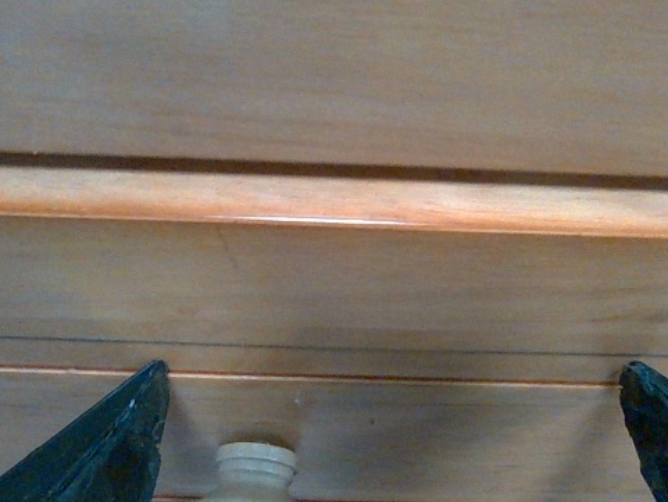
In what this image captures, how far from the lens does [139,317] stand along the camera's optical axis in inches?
3.46

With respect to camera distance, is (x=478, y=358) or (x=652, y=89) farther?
(x=478, y=358)

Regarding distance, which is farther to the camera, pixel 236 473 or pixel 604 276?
pixel 236 473

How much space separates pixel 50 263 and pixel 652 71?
0.268ft

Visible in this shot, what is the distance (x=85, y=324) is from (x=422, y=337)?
0.179ft

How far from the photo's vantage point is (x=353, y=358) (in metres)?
0.094

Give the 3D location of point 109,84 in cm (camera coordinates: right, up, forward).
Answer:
(-2.6, 1.9, 6.3)

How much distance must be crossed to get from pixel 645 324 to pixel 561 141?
0.040 m

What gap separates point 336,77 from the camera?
0.062 metres

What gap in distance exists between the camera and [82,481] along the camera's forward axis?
0.073 m

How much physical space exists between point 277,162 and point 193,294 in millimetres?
27

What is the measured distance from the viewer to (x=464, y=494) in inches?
5.26

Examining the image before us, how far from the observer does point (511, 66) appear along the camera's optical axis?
0.202 ft

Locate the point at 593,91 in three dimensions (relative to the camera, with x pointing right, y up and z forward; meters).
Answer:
(0.030, 0.019, 0.063)

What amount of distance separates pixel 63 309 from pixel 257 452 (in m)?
0.046

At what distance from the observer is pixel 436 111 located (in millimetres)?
65

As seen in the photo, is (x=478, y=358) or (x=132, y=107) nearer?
(x=132, y=107)

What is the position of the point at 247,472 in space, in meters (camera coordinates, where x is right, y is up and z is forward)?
(-0.017, -0.043, 0.107)

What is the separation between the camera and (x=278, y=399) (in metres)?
0.104

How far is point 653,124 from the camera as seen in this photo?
66 mm

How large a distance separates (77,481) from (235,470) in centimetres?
4.0
